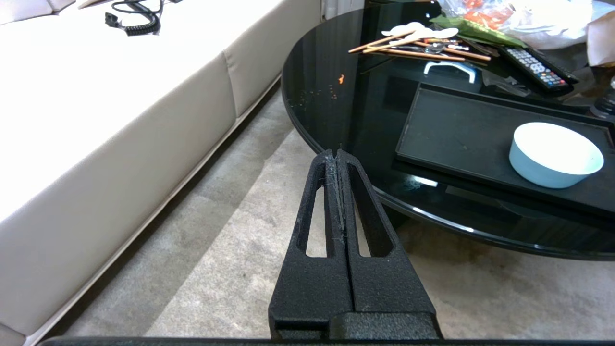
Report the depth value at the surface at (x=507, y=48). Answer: 0.775m from the camera.
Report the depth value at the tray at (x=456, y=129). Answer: 0.581m from the camera.
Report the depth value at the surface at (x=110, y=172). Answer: 0.669m from the camera.
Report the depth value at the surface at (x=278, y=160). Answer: 1.204m from the camera.
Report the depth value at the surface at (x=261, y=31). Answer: 1.111m from the camera.
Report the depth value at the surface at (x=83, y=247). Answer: 0.665m from the camera.
